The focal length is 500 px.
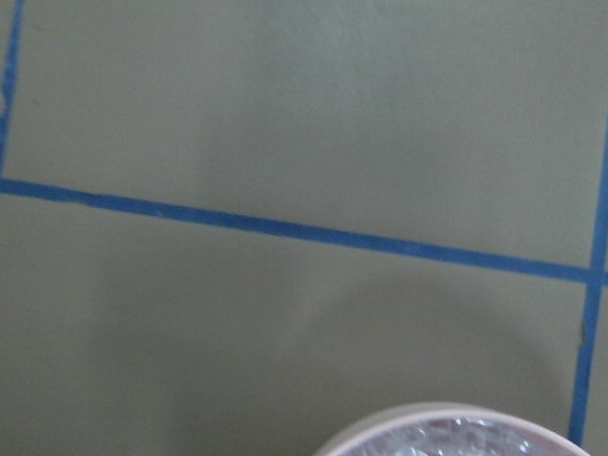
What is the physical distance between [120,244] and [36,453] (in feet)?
0.485

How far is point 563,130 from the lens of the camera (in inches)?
13.07

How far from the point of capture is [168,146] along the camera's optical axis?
33.4 centimetres

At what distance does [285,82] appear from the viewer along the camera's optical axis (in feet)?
1.097

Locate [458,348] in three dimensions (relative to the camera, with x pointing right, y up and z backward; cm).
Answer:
(10.1, -7.9, -32.9)

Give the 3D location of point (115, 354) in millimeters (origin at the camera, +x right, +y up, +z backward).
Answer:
(-124, -84, -330)

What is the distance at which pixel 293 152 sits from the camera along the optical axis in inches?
13.12

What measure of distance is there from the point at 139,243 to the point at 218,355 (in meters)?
0.091

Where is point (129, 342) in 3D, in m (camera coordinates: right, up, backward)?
(-0.115, -0.076, -0.331)

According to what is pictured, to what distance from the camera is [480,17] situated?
1.097 feet

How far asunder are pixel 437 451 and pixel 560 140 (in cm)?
21.3

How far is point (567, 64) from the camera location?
0.333 metres

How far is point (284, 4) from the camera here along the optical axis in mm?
336

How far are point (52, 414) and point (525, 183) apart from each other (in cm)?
34.7

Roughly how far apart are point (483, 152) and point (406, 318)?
0.122 metres

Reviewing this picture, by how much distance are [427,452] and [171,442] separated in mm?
164

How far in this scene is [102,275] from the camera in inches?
13.07

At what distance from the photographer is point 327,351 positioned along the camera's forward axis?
0.329 metres
